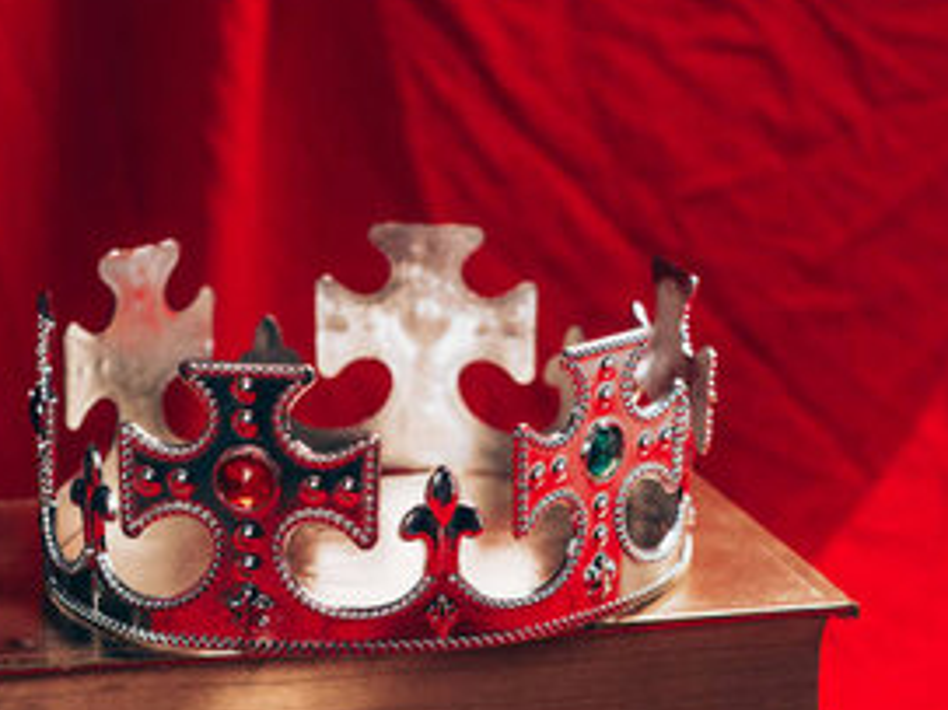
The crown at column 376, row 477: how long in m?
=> 0.188 m
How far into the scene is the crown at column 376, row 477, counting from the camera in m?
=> 0.976 m
